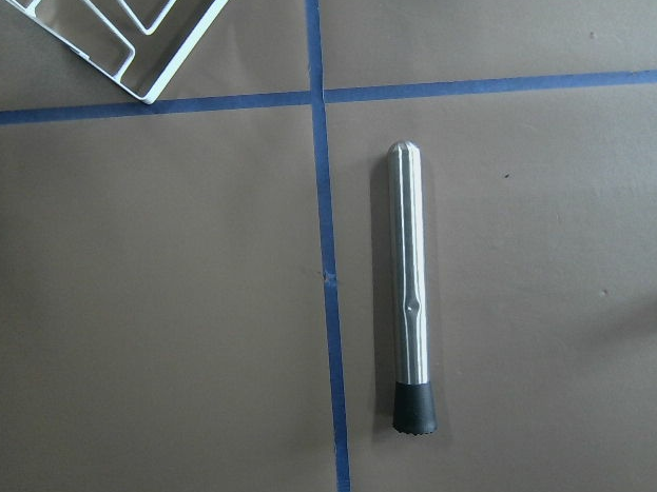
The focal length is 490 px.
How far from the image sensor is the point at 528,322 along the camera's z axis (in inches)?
14.51

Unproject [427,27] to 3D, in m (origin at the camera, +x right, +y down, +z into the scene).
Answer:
(0.073, -0.160, 0.360)

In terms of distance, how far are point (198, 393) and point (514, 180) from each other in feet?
0.930

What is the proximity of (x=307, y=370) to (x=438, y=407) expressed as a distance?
0.103 m

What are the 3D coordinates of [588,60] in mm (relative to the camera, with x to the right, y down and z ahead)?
(193, -137, 362)

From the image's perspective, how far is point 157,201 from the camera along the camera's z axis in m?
0.361

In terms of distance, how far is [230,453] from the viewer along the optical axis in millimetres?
367

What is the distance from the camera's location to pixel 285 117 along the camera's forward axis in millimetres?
360

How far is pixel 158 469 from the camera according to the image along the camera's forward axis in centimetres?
36.7

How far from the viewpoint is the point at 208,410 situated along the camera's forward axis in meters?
0.366

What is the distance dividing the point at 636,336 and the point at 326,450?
250 millimetres

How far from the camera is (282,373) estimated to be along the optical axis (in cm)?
36.7

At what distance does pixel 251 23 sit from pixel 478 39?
0.166 m

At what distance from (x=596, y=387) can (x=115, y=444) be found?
0.365m

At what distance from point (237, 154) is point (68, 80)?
133 millimetres

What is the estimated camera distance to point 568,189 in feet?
1.199

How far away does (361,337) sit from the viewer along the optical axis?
36.7 cm

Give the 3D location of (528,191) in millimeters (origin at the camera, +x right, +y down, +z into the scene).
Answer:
(149, -41, 365)
